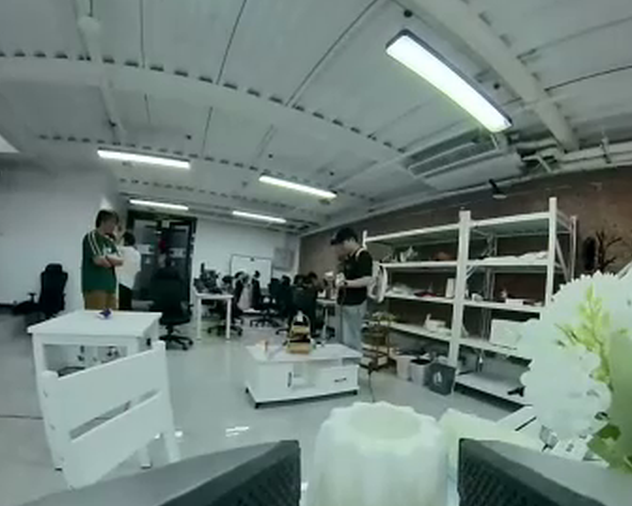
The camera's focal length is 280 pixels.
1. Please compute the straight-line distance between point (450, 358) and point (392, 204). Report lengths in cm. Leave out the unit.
286.3
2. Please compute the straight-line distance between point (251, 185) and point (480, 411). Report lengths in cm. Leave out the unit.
493.1
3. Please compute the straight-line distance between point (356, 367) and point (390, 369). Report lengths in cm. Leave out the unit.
108.5
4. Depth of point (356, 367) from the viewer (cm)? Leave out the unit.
242.9
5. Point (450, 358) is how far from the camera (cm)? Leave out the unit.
257.5
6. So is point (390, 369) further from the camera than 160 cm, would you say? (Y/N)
Y
